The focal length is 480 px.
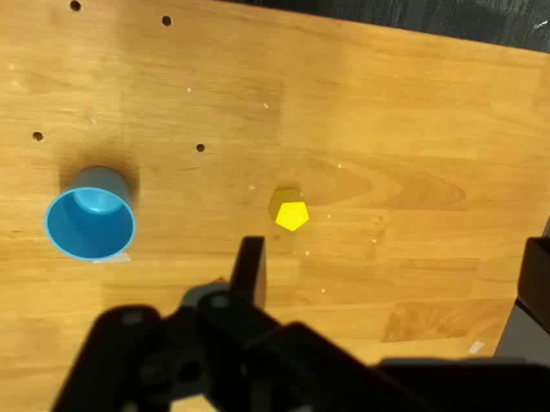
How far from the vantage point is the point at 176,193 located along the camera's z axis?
56.1 cm

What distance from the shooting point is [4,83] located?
483 mm

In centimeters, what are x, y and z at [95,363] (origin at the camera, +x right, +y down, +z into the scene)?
(-3.5, 3.1, 9.5)

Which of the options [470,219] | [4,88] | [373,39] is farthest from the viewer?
[470,219]

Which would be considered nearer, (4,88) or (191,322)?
(191,322)

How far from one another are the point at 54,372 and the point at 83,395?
63.0 centimetres

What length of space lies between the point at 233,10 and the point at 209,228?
24.8cm

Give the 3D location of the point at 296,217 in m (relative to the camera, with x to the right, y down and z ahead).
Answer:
(0.026, 0.015, 0.579)

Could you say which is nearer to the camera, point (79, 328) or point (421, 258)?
point (79, 328)

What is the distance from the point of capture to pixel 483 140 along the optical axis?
24.29 inches

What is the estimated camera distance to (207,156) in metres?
0.55

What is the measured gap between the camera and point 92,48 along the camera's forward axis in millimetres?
486

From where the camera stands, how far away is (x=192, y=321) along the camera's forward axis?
0.387ft

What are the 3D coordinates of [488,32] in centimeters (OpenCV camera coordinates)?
(66.0, -54.0, 144.0)

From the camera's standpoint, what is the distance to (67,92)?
498mm

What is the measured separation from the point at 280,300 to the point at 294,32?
350mm

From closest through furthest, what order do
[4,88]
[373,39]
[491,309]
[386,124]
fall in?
[4,88] → [373,39] → [386,124] → [491,309]

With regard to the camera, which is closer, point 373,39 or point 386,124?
point 373,39

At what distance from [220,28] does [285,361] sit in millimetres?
466

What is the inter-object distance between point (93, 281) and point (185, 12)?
12.81 inches

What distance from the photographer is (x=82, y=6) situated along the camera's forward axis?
0.47 meters

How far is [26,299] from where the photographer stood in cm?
57.7

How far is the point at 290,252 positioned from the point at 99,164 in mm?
253
